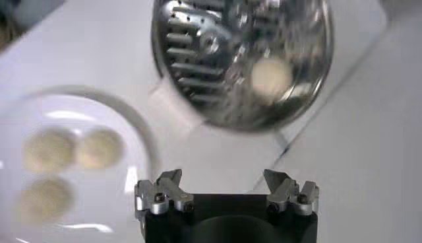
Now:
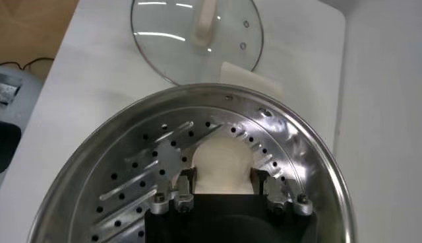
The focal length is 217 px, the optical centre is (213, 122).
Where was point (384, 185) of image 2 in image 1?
[356, 101]
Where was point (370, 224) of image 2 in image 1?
[334, 125]
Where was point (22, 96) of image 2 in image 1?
out of view
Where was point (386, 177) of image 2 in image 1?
[360, 96]
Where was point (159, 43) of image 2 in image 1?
out of view
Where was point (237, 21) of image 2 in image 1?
out of view
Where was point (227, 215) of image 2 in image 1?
on the gripper
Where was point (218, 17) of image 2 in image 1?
out of view
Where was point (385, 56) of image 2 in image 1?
[402, 20]
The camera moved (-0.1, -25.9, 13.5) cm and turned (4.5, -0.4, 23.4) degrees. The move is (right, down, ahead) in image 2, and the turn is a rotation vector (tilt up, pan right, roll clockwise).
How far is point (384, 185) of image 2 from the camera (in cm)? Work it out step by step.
Same point in image 1: (356, 101)
Lens distortion: small
Without the rotation = (356, 101) rotated by (-4.5, 0.4, -23.4) degrees = (340, 63)
Shift in y = 63 - 185 = -122 px
Pixels from centre = 63 - 122 = -59 px
Depth = (focal length * move down - pixels from centre * move ahead) / shift = (217 * (-25.9) - (-59) * 13.5) / (-122) = (-5620.3 - (-796.5)) / (-122) = -4823.8 / (-122) = 39.5 cm
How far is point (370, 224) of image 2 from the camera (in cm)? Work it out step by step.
Same point in image 1: (334, 125)
Lens distortion: small
Without the rotation = (334, 125) rotated by (-4.5, 0.4, -23.4) degrees = (330, 93)
Shift in y = 93 - 224 = -131 px
Pixels from centre = 93 - 122 = -29 px
Depth = (focal length * move down - pixels from centre * move ahead) / shift = (217 * (-25.9) - (-29) * 13.5) / (-131) = (-5620.3 - (-391.5)) / (-131) = -5228.8 / (-131) = 39.9 cm
